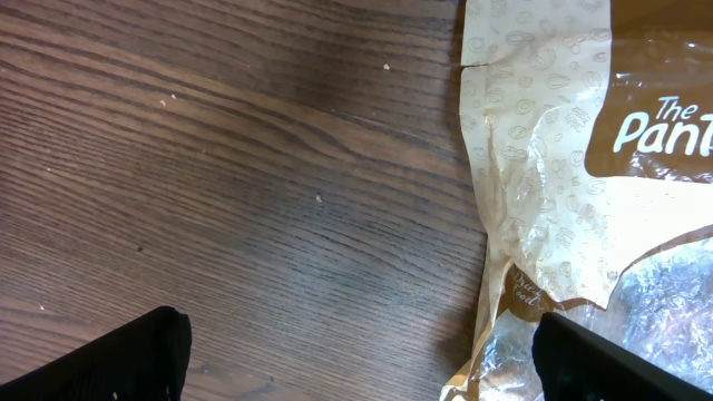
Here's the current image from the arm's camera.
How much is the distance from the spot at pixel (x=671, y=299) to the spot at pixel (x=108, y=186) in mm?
Around 245 millimeters
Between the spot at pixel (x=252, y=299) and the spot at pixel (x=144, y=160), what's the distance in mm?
Around 87 millimeters
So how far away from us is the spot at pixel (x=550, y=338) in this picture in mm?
Around 89 millimeters
